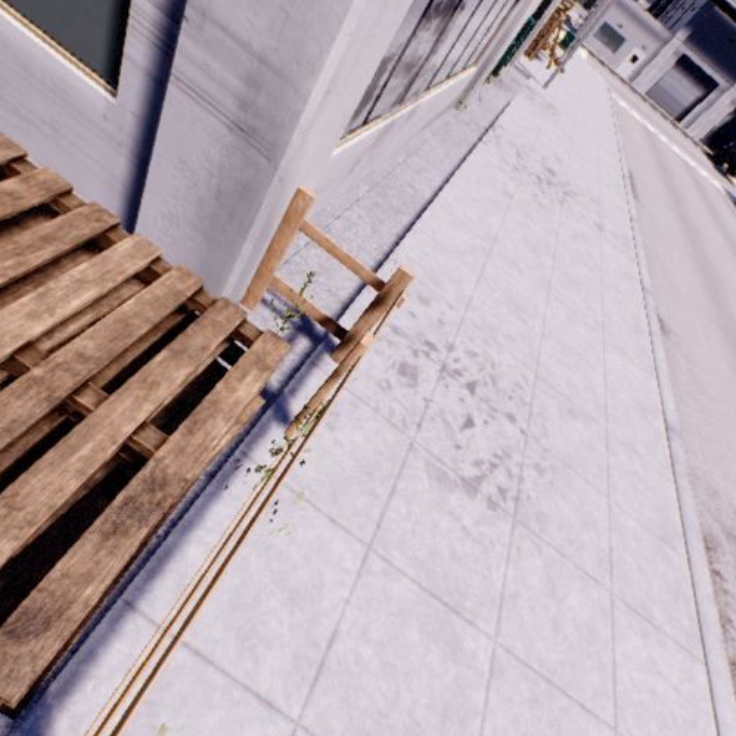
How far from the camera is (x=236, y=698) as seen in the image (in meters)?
2.51

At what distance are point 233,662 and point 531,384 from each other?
4.95 m

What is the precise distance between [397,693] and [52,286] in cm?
316

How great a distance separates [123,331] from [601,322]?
8.66m

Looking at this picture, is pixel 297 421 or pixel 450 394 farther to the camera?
pixel 450 394

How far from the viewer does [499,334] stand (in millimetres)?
6677

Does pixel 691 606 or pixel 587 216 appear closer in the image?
pixel 691 606

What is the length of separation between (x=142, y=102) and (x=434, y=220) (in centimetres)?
506

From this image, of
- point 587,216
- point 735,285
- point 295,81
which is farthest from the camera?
point 735,285

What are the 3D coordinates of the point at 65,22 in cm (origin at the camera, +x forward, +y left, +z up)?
(348, 226, 256)

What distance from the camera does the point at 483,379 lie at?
19.0ft

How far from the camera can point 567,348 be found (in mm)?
7549

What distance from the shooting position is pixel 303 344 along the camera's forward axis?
15.4 ft

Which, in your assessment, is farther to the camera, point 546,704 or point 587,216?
point 587,216

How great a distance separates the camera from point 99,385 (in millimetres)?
2133

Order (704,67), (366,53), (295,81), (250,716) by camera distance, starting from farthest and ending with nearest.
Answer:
(704,67)
(366,53)
(295,81)
(250,716)

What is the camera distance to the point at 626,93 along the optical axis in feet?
159

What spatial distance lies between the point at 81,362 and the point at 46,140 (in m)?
3.19

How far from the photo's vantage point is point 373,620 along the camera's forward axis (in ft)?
10.6

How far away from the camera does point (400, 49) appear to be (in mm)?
5171

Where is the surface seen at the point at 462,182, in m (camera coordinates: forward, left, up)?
(9.48, -1.76, 3.54)

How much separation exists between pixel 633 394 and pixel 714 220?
25.6 m

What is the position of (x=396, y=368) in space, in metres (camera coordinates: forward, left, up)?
(5.03, -0.28, -0.01)
